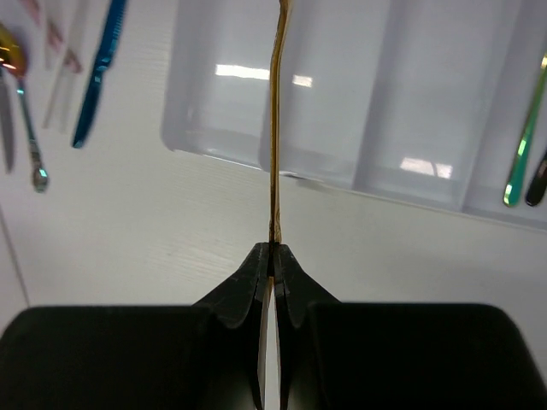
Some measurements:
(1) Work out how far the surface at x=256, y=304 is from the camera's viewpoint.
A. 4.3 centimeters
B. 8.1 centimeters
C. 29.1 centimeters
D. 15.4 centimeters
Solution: B
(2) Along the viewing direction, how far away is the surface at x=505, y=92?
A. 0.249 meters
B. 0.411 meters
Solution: A
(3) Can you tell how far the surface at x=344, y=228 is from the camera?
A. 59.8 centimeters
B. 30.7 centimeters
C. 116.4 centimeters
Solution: B
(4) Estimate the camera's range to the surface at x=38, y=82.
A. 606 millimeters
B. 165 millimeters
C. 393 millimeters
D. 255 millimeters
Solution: C
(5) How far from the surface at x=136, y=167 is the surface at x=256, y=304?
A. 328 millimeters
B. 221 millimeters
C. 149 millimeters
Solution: A
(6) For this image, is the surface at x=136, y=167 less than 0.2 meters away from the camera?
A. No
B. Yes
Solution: A
